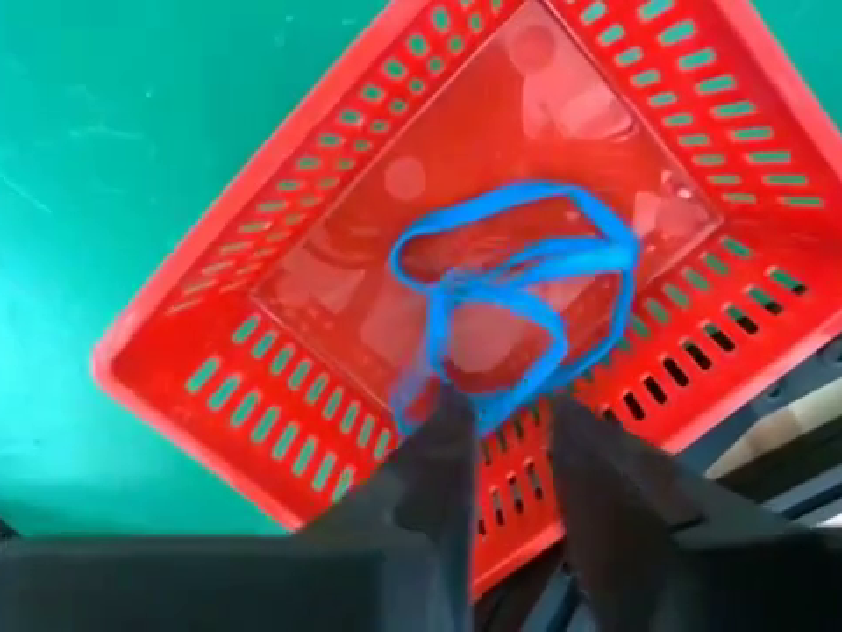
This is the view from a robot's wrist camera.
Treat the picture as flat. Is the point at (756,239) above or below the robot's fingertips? Above.
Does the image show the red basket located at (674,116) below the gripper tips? No.
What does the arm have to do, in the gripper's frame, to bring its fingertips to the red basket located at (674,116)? Right: 4.5 cm / up: 5.3 cm / forward: 6.2 cm.
